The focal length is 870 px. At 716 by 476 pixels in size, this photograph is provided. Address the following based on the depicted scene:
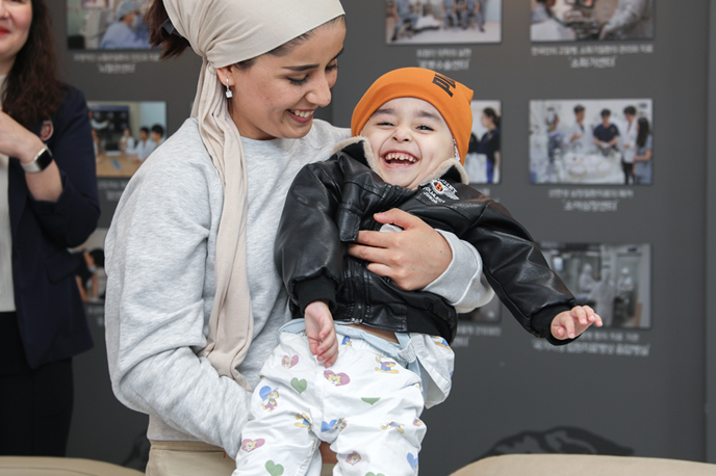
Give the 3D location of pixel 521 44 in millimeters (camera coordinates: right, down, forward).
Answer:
(679, -805, 3597)

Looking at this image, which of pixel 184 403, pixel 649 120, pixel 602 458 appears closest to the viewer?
pixel 184 403

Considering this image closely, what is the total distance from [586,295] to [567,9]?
3.85 feet

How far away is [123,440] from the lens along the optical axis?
4.12 m

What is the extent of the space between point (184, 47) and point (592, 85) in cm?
221

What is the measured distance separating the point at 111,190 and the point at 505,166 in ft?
5.93

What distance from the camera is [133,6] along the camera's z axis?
398cm

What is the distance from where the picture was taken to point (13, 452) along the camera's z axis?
2.57 m

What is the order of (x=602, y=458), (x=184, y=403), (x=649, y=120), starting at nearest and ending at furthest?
(x=184, y=403) → (x=602, y=458) → (x=649, y=120)

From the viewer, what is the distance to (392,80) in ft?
6.21

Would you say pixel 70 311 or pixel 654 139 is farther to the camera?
pixel 654 139

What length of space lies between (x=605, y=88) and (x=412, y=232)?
219cm

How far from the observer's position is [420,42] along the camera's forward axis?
12.0 ft

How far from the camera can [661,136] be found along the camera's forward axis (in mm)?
3520

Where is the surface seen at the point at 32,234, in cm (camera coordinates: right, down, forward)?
(-96, -1, 253)

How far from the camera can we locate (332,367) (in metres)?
1.61

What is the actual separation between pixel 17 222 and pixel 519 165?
6.66 ft

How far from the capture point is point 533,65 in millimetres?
3596

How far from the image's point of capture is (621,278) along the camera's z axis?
3577 mm

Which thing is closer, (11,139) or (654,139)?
(11,139)

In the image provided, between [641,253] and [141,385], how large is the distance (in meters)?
2.58

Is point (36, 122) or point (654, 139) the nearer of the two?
point (36, 122)

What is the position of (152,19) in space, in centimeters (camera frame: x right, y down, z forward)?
(-41, -44, 173)
